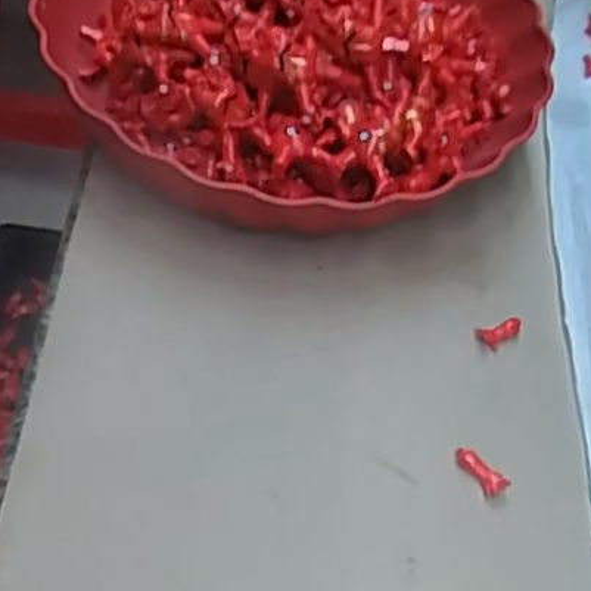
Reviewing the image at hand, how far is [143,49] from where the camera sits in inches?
16.63

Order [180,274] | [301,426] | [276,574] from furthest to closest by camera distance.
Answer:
[180,274] > [301,426] > [276,574]

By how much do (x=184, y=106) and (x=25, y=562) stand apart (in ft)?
0.684

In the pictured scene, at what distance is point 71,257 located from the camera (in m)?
0.412

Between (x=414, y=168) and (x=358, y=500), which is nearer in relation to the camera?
(x=358, y=500)

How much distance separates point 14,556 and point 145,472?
0.192 ft

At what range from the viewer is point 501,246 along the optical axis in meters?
0.457

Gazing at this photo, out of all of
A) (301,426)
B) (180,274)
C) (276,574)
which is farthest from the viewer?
(180,274)

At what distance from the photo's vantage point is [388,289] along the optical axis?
17.06 inches

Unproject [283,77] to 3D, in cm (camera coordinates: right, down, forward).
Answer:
(-0.5, -8.9, 40.4)

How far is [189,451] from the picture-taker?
36.9cm

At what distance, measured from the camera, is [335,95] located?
1.352ft

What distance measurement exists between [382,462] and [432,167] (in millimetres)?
133

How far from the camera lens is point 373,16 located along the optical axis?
0.407 meters

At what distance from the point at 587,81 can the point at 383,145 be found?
0.166 m

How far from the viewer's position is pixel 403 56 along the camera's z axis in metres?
0.415

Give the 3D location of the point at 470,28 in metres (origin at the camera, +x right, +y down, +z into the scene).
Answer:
(0.081, -0.124, 0.468)

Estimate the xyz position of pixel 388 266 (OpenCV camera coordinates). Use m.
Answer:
(0.041, -0.013, 0.441)

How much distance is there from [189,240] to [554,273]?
0.539 ft

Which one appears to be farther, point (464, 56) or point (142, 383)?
point (464, 56)

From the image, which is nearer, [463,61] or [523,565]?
[523,565]

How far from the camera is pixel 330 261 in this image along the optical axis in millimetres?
438

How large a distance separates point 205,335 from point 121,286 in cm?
4.3
